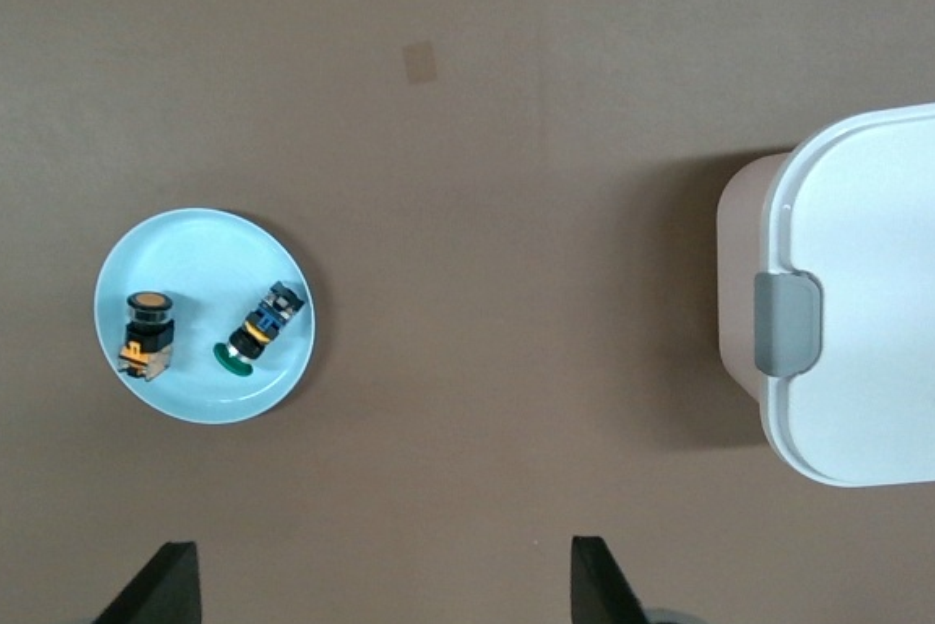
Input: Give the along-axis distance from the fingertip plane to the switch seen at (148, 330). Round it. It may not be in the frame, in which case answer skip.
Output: around 0.35 m
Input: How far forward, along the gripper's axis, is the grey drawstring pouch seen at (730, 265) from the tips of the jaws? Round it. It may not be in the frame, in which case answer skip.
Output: skip
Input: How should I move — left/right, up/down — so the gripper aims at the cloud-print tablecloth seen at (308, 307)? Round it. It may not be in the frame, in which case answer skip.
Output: skip
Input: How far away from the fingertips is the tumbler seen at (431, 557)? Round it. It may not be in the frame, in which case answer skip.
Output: skip
